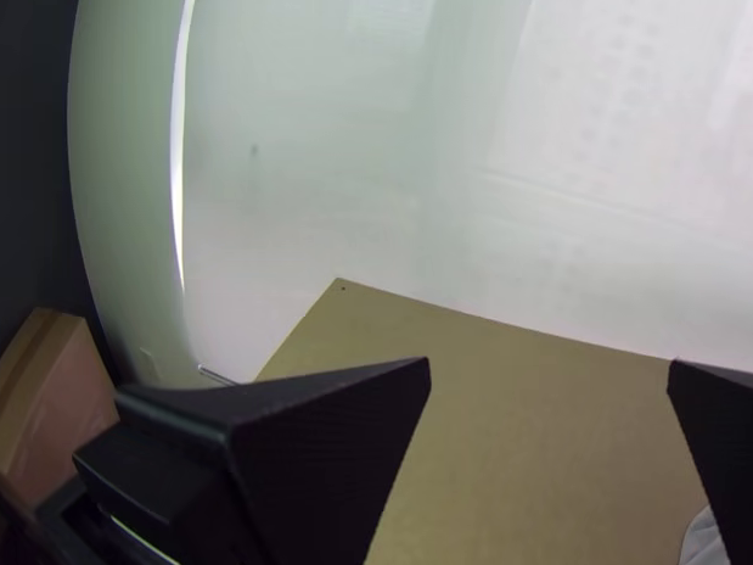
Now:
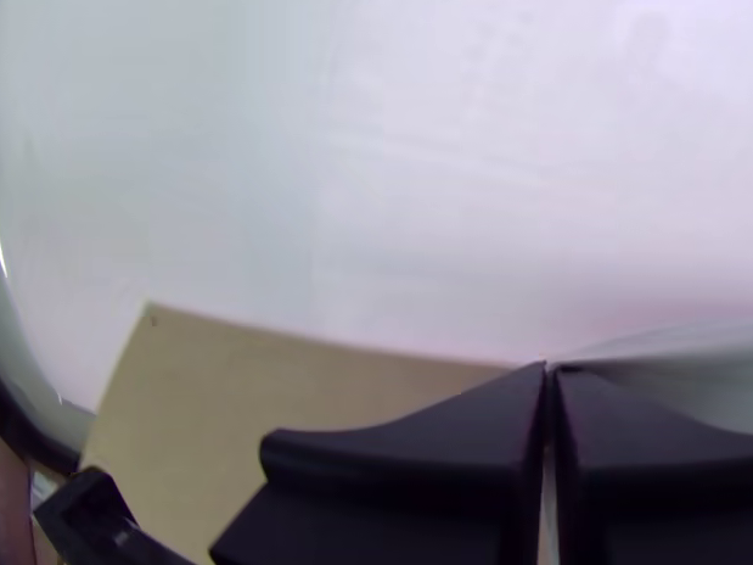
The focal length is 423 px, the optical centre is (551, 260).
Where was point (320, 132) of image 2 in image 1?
[482, 165]
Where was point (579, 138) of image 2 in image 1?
[643, 175]
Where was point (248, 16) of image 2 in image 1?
[438, 89]
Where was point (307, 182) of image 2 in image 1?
[470, 196]
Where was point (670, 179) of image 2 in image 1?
[709, 204]
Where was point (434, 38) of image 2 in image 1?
[553, 112]
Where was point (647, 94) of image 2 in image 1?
[685, 145]
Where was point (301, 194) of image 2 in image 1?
[465, 204]
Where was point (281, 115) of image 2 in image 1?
[457, 152]
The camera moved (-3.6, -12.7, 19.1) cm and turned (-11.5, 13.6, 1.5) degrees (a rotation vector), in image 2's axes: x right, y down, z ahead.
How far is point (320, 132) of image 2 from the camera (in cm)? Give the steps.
Same point in image 1: (482, 165)
Lens distortion: too large to triangulate
Depth by eye ≈ 29.8 cm
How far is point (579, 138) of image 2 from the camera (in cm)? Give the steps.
Same point in image 1: (643, 175)
Lens distortion: small
Without the rotation = (643, 175) rotated by (11.5, -13.6, -1.5) degrees = (540, 83)
Disparity in y = 83 − 138 = -55 px
Pixels from centre = 83 − 260 = -177 px
Depth = (focal length × move down − pixels from centre × move ahead) / disparity = (423 × (-12.7) − (-177) × 19.1) / (-55) = (-5372.1 − (-3380.7)) / (-55) = -1991.4 / (-55) = 36.2 cm
